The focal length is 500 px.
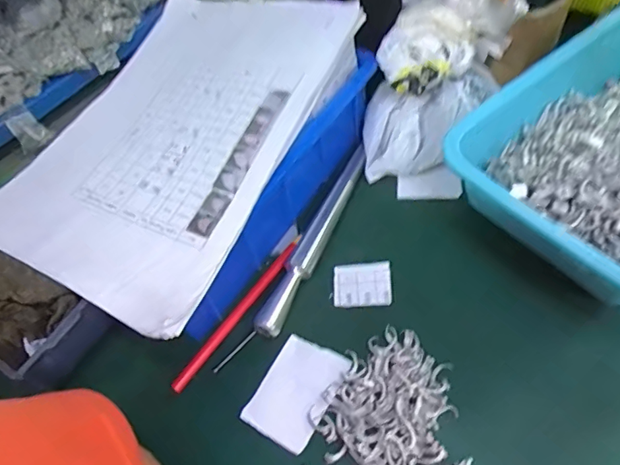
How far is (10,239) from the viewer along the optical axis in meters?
0.38

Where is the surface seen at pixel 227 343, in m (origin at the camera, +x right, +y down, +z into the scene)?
(-0.066, 0.090, 0.393)

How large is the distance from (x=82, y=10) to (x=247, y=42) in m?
1.80

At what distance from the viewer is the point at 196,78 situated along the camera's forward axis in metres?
0.43

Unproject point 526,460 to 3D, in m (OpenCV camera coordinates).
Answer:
(0.140, 0.149, 0.325)

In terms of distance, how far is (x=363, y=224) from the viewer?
451mm

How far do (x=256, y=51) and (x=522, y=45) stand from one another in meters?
0.24

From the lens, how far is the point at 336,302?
0.41 meters

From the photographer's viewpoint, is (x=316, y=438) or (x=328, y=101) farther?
(x=328, y=101)

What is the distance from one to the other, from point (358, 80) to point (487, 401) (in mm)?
277

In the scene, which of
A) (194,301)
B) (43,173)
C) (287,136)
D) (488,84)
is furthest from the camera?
(488,84)

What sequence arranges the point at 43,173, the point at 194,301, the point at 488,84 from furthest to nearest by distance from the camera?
the point at 488,84, the point at 43,173, the point at 194,301

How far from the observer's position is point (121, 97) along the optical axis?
18.12 inches

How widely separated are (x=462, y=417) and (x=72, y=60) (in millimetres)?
2350

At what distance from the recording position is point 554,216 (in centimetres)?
34.8

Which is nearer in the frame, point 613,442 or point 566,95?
point 613,442

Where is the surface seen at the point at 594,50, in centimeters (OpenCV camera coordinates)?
(24.1, -15.4, 44.3)

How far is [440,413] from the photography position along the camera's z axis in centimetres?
34.2

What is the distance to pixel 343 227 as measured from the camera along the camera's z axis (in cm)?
44.7

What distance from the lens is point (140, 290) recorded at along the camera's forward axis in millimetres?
329

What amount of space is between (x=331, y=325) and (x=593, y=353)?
189 millimetres

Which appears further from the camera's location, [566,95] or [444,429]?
[566,95]

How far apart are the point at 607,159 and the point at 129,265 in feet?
1.12
